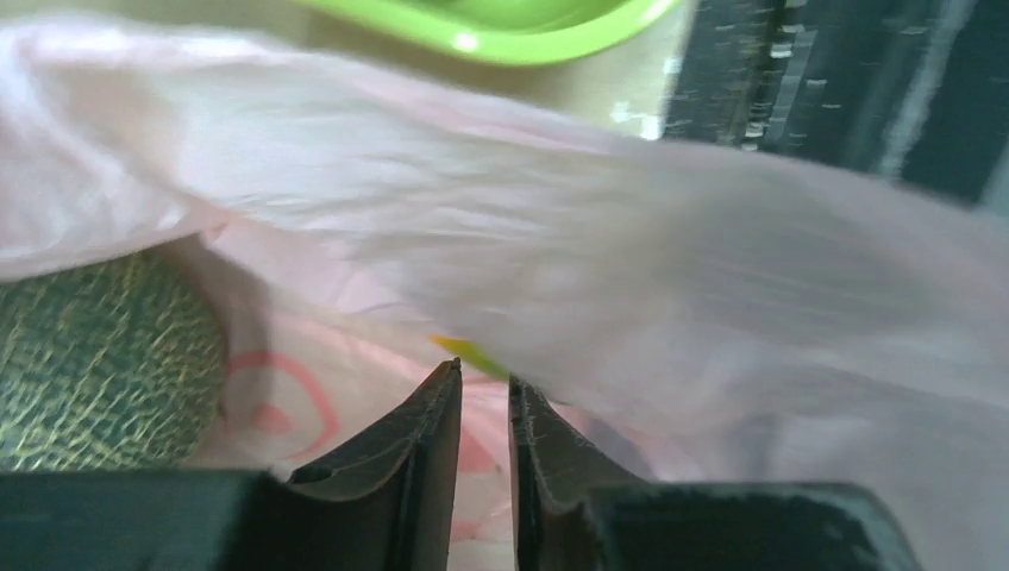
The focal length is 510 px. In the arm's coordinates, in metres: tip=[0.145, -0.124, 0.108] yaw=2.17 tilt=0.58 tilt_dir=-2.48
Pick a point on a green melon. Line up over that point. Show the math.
Green melon: at (113, 350)
Where the gripper would land: (501, 290)
Gap right in the picture ≈ -0.133 m
Gap up in the picture ≈ -0.006 m
Picture right, in the arm's axes = (cos(yaw), sin(yaw)) = (cos(2.17), sin(2.17)) = (-0.564, 0.826)
Picture up, in the arm's axes = (-sin(yaw), cos(yaw)) = (-0.826, -0.564)
Move = gap right × picture right + gap up × picture up = -0.133 × (-0.564, 0.826) + (-0.006) × (-0.826, -0.564) = (0.080, -0.106) m
New position = tip + move = (0.145, -0.124) + (0.080, -0.106) = (0.225, -0.230) m
Length of the move = √(0.080² + (-0.106)²) = 0.133 m
Lined up before the move (within 0.02 m)? 0.133 ≥ 0.02, so no
